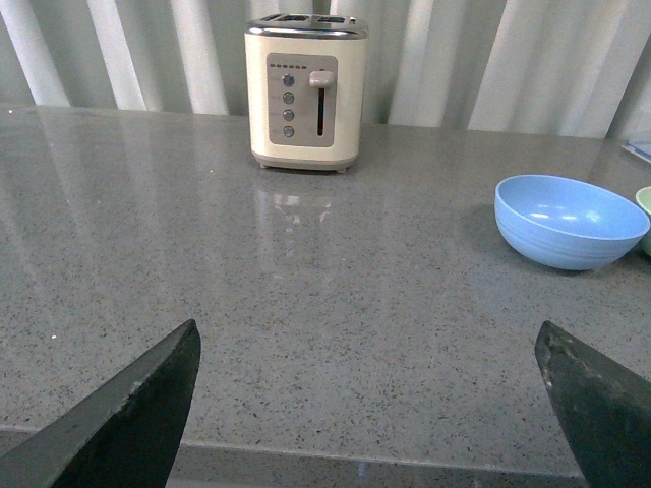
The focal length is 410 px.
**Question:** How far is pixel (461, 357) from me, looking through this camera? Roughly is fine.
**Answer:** 11 in

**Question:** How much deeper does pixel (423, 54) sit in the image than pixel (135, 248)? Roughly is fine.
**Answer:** 12 in

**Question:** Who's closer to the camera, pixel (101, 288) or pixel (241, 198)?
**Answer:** pixel (101, 288)

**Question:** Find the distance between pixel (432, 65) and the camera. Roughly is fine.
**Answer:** 28 in

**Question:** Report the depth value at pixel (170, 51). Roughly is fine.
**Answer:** 30 in

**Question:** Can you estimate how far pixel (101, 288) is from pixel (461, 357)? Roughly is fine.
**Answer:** 12 in

